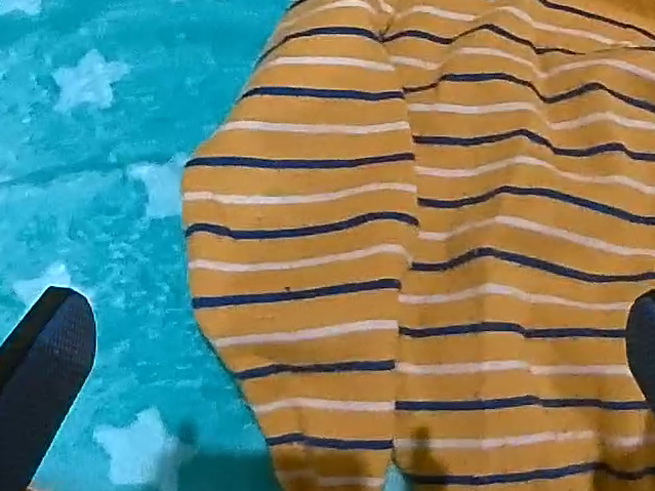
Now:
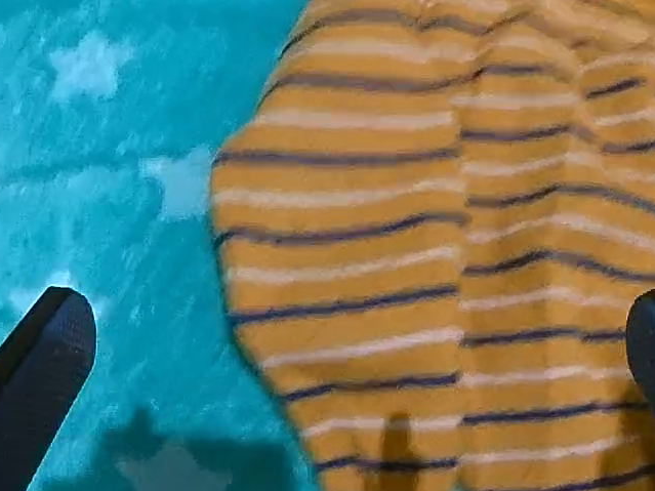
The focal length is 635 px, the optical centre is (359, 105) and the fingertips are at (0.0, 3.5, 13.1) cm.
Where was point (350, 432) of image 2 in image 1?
[296, 411]
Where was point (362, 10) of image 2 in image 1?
[329, 24]
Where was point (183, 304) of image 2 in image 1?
[161, 292]
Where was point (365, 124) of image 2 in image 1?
[324, 131]
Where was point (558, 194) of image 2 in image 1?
[505, 195]
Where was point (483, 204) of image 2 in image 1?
[437, 204]
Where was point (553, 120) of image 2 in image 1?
[510, 124]
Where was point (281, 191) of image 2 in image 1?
[243, 192]
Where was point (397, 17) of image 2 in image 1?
[363, 29]
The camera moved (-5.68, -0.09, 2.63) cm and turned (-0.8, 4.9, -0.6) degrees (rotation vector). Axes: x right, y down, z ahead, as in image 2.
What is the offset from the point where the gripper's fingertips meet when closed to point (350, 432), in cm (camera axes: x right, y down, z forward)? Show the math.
Match in image 1: (296, 411)
Lens distortion: significant, but it mostly cancels in the depth
With the camera's turn undone = (296, 411) rotated by (0.8, -4.9, 0.6) degrees = (238, 403)
Parallax in x = 238 - 350 = -112 px
Pixels from centre = 238 - 359 = -121 px
Depth = (focal length * move right - pixels from centre * move ahead) / parallax = (635 * (-5.68) - (-121) * 2.63) / (-112) = (-3606.8 - (-318.23)) / (-112) = -3288.57 / (-112) = 29.4 cm
Right of the camera ≈ -0.5 cm
Down from the camera ≈ 16.7 cm
From the fingertips = (right, down, depth) - fingertips = (-0.5, 16.7, 29.4) - (0.0, 3.5, 13.1) = (-0.5, 13.2, 16.3) cm
Between the fingers? no
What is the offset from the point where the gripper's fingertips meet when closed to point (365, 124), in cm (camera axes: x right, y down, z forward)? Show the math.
Match in image 1: (324, 131)
Lens distortion: small
With the camera's turn undone = (324, 131) rotated by (0.8, -4.9, 0.6) degrees = (269, 122)
Parallax in x = 269 - 365 = -96 px
Pixels from centre = 269 - 359 = -90 px
Depth = (focal length * move right - pixels from centre * move ahead) / parallax = (635 * (-5.68) - (-90) * 2.63) / (-96) = (-3606.8 - (-236.7)) / (-96) = -3370.1 / (-96) = 35.1 cm
Right of the camera = (x - centre x) * depth / focal length = (365 - 359) * 35.1 / 635 = 0.3 cm
Down from the camera = (y - centre y) * depth / focal length = (124 - 105) * 35.1 / 635 = 1.1 cm
From the fingertips = (right, down, depth) - fingertips = (0.3, 1.1, 35.1) - (0.0, 3.5, 13.1) = (0.3, -2.4, 22.0) cm
Between the fingers? no
